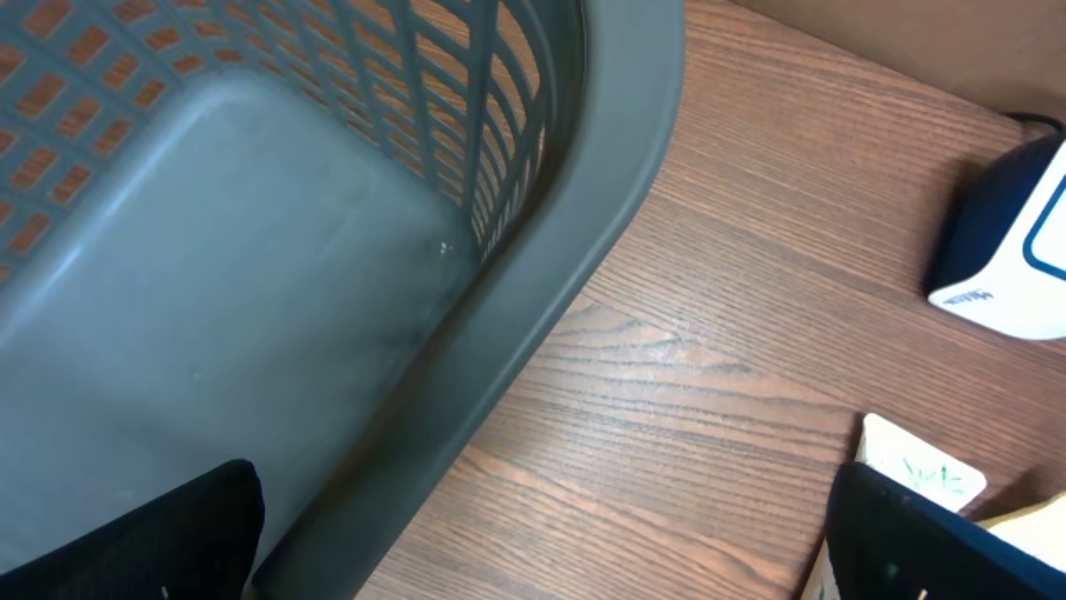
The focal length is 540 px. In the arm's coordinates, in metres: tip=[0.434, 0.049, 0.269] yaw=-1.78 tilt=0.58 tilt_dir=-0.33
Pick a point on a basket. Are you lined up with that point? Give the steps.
Basket: pixel (323, 182)
Going straight down, the gripper lands at: (505, 400)
Error right in the picture ≈ -0.125 m
Error up in the picture ≈ 0.144 m
Picture right, in the arm's axes = (cos(yaw), sin(yaw)) = (cos(-1.78), sin(-1.78)) = (-0.208, -0.978)
Picture up, in the arm's axes = (-sin(yaw), cos(yaw)) = (0.978, -0.208)
Move = error right * picture right + error up * picture up = -0.125 * (-0.208, -0.978) + 0.144 * (0.978, -0.208) = (0.167, 0.092) m
Target = tip + move = (0.434, 0.049) + (0.167, 0.092) = (0.601, 0.141) m
Length of the move = sqrt(0.167^2 + 0.092^2) = 0.191 m
Lined up (within 0.02 m)? 0.191 >= 0.02, so no
